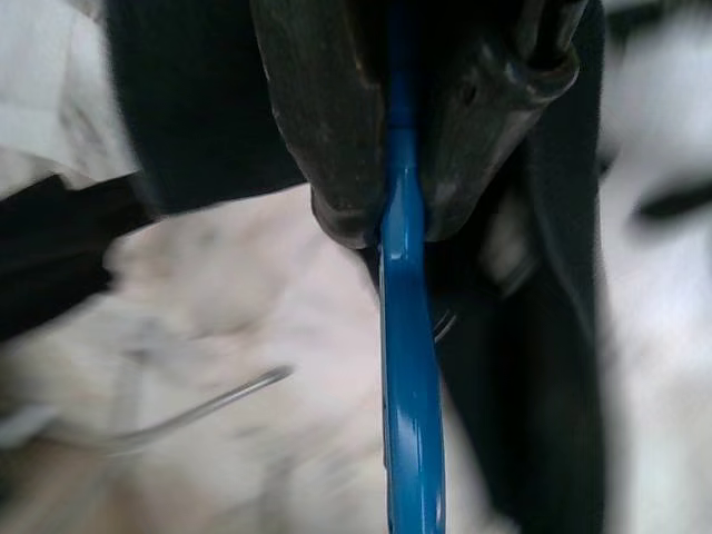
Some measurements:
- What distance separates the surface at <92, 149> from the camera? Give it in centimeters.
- ~98.9cm.
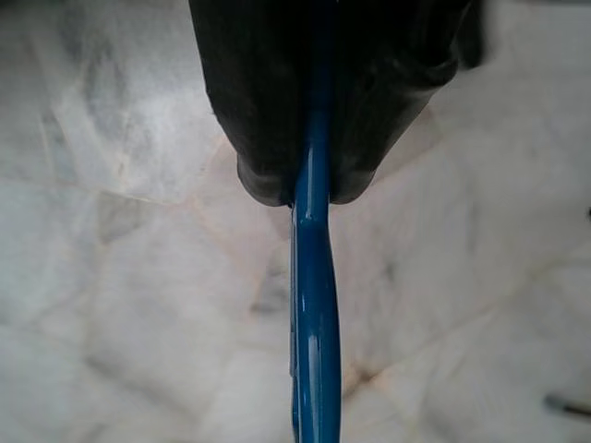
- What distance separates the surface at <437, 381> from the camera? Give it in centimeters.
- ~75.4cm.
